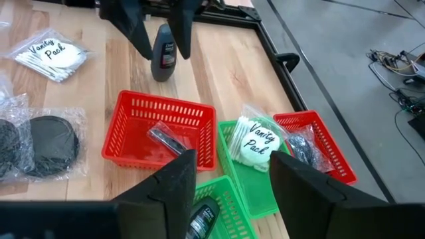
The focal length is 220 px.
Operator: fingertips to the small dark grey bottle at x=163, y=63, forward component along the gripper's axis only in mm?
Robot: Looks like 304 mm.
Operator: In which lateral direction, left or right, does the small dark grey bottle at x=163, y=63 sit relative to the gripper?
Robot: I'm going with left.
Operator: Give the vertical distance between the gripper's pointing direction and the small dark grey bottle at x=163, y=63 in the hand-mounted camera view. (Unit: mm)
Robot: Nudge it 17 mm up.
